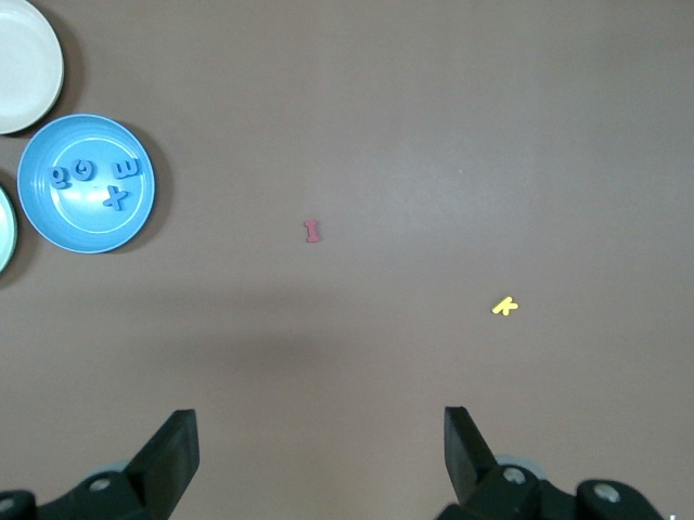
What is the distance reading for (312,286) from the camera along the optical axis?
0.627 meters

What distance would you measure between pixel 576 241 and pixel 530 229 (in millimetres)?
70

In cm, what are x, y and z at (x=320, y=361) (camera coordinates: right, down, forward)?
(-4.4, 15.1, 63.5)

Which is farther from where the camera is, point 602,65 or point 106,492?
point 602,65

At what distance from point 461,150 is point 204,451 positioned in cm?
60.1

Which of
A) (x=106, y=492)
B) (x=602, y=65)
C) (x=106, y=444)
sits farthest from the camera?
(x=106, y=444)

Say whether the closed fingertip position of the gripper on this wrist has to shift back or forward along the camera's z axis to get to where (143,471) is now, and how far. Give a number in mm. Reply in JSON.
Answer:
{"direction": "back", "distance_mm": 51}

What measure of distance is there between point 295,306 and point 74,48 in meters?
0.498

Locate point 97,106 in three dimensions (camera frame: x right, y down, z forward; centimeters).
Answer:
(-37.2, -22.9, 61.3)

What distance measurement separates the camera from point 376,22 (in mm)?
598

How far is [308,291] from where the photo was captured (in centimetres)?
62.7

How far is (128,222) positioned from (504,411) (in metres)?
0.630

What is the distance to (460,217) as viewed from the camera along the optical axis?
615mm

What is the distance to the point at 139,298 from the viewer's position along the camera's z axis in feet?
2.075

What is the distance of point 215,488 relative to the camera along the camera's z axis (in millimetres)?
651

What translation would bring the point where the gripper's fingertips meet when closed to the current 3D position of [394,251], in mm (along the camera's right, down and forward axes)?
(77, -74, 457)

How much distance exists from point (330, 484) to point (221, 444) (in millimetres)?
179

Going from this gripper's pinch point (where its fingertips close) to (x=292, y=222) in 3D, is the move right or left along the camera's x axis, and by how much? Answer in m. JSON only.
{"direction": "left", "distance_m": 0.073}

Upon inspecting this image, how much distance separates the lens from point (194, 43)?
0.604 m

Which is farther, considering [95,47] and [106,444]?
[106,444]

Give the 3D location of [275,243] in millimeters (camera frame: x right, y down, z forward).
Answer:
(-109, -28, 623)

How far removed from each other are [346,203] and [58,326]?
1.576ft

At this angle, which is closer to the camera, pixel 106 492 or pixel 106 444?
pixel 106 492

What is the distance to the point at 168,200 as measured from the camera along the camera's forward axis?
62.1 centimetres

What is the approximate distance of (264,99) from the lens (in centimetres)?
60.8

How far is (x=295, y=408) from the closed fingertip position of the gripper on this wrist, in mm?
510

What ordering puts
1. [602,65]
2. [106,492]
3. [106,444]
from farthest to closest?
[106,444] > [602,65] > [106,492]
